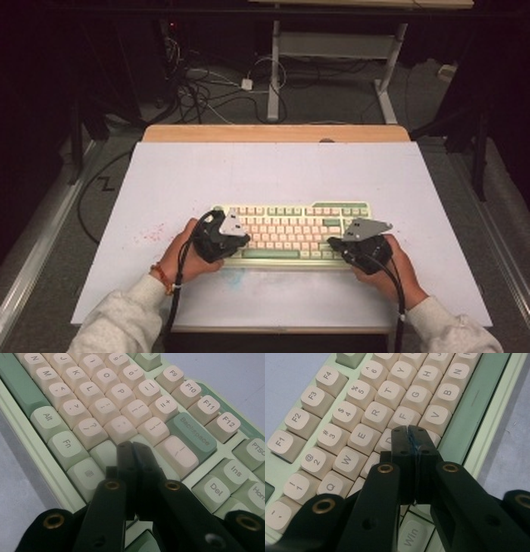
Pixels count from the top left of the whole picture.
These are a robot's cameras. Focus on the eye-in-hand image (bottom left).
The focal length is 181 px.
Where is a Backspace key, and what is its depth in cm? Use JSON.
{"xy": [191, 434], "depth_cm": 12.3}
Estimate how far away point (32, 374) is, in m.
0.135
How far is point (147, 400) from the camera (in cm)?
13.5
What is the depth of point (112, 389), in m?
0.135
